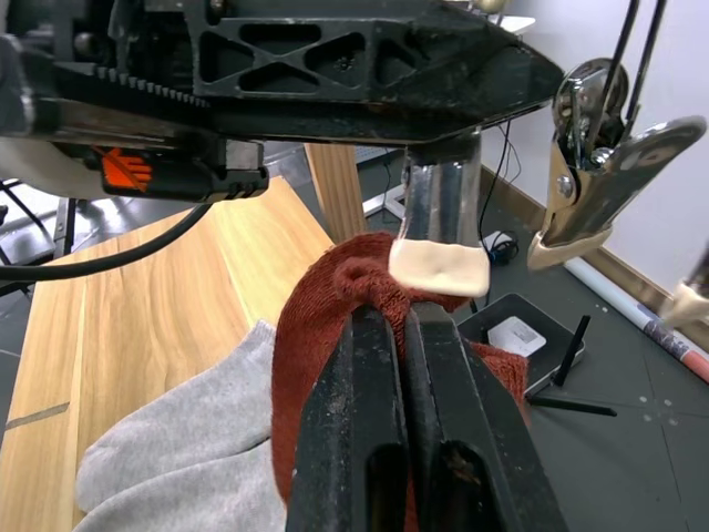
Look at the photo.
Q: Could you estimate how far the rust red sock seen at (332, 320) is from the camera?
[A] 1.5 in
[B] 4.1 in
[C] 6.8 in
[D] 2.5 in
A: B
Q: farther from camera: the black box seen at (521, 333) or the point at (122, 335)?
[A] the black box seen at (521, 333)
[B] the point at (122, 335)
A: A
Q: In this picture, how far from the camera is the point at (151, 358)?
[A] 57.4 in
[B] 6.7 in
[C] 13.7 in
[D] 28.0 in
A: C
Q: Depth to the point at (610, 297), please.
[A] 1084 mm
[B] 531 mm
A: A
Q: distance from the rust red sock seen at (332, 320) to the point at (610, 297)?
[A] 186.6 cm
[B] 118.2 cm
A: B
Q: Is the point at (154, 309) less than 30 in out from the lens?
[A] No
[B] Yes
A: B
